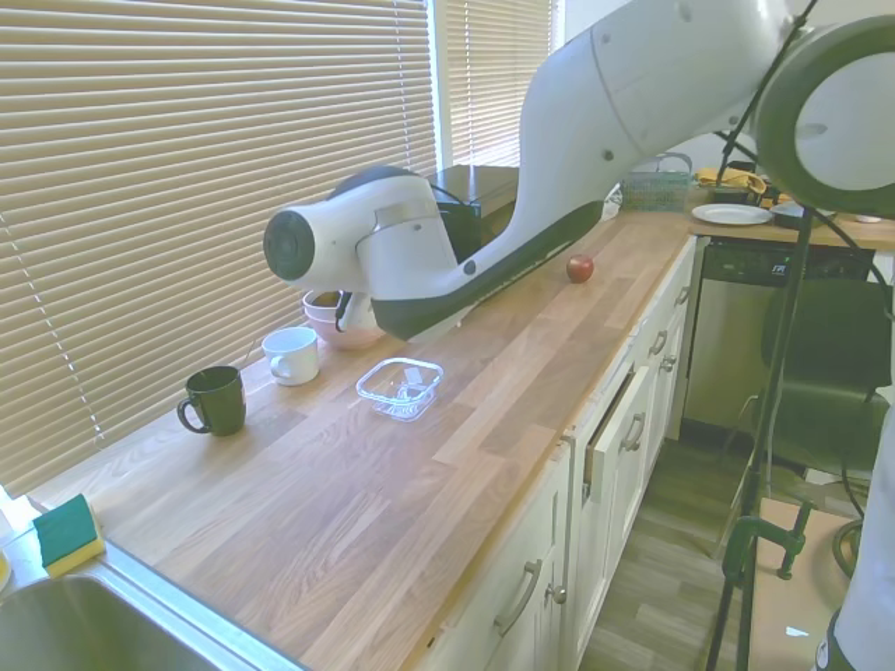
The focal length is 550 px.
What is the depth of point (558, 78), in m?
0.40
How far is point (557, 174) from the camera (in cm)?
42.2
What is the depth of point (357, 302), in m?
0.71
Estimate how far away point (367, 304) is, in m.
0.73
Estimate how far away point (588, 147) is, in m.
0.40
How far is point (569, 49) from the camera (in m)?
0.40
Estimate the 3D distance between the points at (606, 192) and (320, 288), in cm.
30.1
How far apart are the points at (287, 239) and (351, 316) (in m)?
0.20
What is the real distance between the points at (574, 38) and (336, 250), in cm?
27.7
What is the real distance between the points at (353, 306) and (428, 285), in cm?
21.2
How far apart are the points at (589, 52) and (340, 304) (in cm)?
42.2
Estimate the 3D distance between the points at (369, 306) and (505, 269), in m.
0.31
